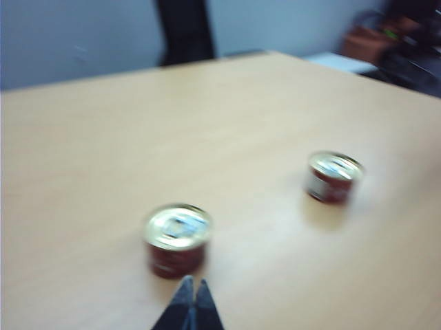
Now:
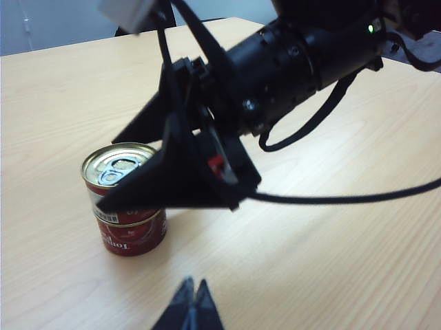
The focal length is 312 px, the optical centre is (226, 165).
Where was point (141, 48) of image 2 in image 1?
[186, 81]
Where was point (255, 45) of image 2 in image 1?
moved
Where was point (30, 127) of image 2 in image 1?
[85, 150]
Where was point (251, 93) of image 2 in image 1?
moved
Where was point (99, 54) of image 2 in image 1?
[148, 85]
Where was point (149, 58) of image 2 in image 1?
[193, 91]
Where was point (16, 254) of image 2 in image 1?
[68, 268]
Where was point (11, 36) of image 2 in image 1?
[66, 62]
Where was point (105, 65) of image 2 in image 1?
[153, 96]
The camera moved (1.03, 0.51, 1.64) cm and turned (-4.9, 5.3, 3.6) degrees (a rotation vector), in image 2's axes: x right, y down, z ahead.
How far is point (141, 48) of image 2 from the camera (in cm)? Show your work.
Same point in image 1: (186, 81)
Lens distortion: small
With the camera's turn undone = (186, 81) rotated by (4.9, -5.3, -3.6) degrees = (148, 54)
Parallax in x = 148 - 141 = 7 px, too small to triangulate
Depth by eye ~ 68.3 cm
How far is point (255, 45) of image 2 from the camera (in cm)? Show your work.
Same point in image 1: it moved, so can't triangulate
Depth by eye ~ 19.2 cm
